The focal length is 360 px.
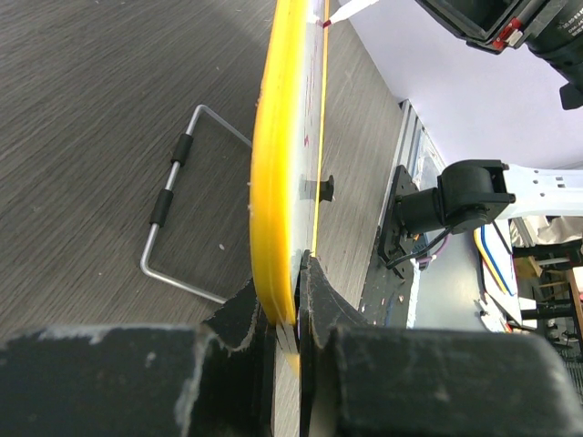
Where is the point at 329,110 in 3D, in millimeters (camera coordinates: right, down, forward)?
(49, -146, 475)

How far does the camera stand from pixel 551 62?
0.278 meters

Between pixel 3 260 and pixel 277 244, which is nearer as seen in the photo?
pixel 277 244

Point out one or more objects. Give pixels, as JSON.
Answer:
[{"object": "wire stand", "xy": [161, 208]}]

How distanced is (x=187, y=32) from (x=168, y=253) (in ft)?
0.657

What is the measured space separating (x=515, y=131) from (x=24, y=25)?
0.789 meters

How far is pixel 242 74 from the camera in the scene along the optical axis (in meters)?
0.357

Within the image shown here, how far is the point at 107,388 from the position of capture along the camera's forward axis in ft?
0.099

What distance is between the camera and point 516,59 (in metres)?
0.615

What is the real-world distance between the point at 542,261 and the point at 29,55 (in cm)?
471.9

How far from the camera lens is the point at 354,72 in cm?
57.0

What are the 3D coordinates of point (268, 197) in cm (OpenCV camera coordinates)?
(-0.5, -0.5, 7.2)

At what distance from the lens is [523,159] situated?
751 mm

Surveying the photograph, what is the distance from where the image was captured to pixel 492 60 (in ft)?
2.059

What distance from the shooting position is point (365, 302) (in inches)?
16.86

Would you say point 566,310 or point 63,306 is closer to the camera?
point 63,306

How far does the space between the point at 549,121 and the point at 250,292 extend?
795 millimetres

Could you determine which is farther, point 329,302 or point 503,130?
point 503,130
